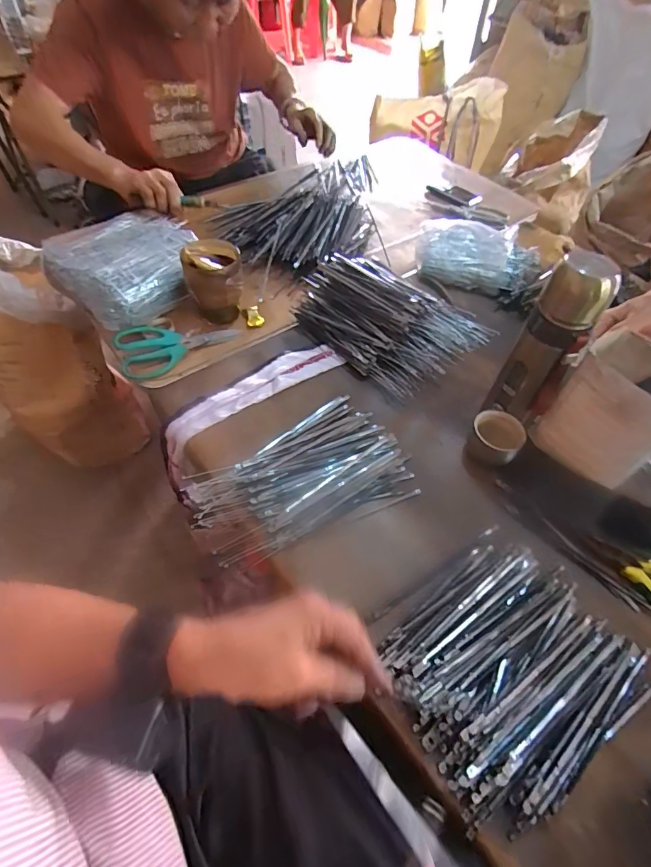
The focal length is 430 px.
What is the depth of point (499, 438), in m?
0.532
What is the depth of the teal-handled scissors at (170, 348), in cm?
66.4
